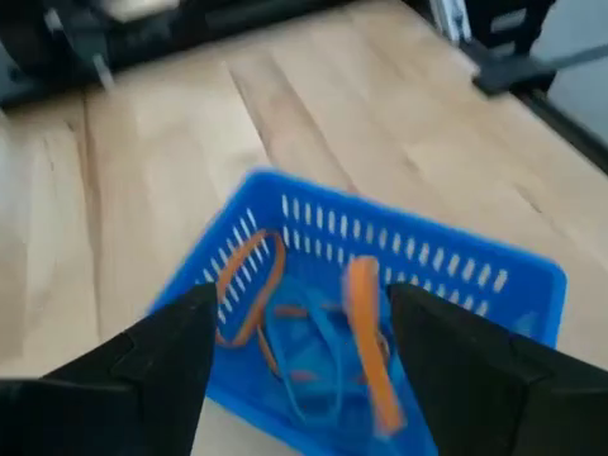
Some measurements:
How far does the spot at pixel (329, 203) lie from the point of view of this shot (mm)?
I'd estimate 212 mm.

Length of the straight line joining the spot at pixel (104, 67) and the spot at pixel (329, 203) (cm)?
approx 29.1 cm

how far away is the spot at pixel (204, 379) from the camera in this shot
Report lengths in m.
I'd estimate 0.090 m.

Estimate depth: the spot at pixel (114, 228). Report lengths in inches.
Looks like 11.0 in.

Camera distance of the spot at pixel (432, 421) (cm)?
The camera is 8.8 cm from the spot at pixel (432, 421).

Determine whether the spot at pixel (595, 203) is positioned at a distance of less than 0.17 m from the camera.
No.

